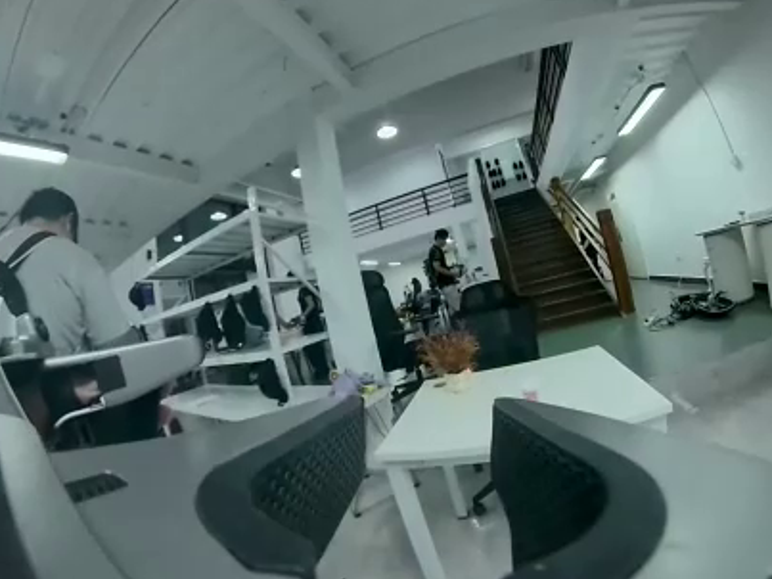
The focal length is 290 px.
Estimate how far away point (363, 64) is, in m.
1.84
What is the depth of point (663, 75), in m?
2.42
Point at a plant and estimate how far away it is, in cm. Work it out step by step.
Position in the image: (449, 353)
Edge pixels: (420, 353), (476, 353)
Size in pixels = 476 − 420 = 56 px
Actual size ≈ 20.4 cm
Distance = focal length × actual size ÷ size in pixels = 290 × 20.4 ÷ 56 = 105.6 cm
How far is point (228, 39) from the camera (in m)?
1.26
